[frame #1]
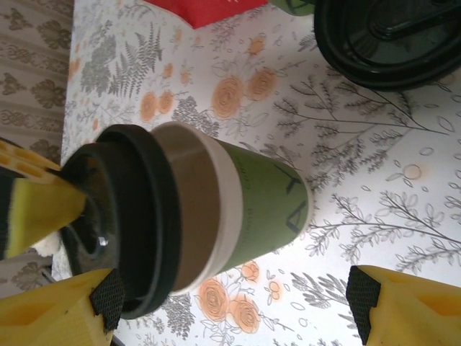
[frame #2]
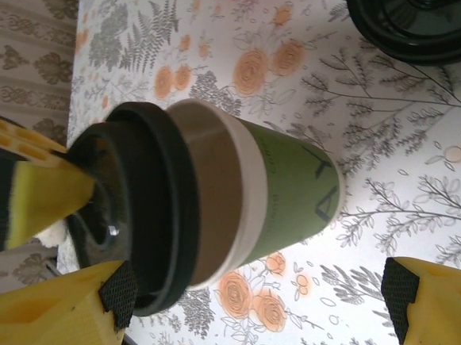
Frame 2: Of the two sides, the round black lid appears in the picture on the left.
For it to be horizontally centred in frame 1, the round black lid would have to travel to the right.
